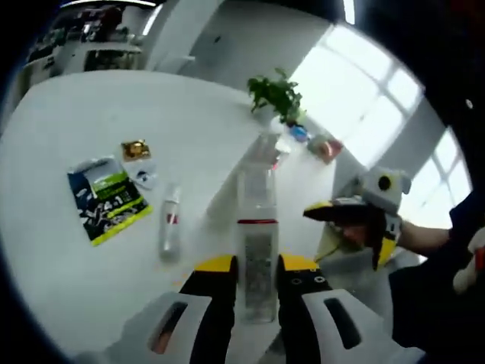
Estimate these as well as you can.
Question: Compute the depth of the spot at pixel (245, 285) in camera coordinates.
[1] 16.3 centimetres
[2] 9.1 centimetres
Answer: 2

Question: Does the spot at pixel (229, 143) sit beyond the 30 centimetres mark from the camera?
[1] Yes
[2] No
Answer: 1

Question: how far away is the spot at pixel (276, 45) from the camera in this shot
[1] 191.3 centimetres
[2] 111.7 centimetres
Answer: 1

Question: distance from camera to the spot at pixel (345, 187)?
[1] 204.9 centimetres
[2] 119.5 centimetres
Answer: 1

Question: How far back from the lens is the spot at pixel (182, 262)?
[1] 20.5 centimetres
[2] 14.1 centimetres
Answer: 1

Question: Does the spot at pixel (145, 216) appear closer to the camera than the spot at pixel (364, 105) in this picture?
[1] No
[2] Yes
Answer: 2

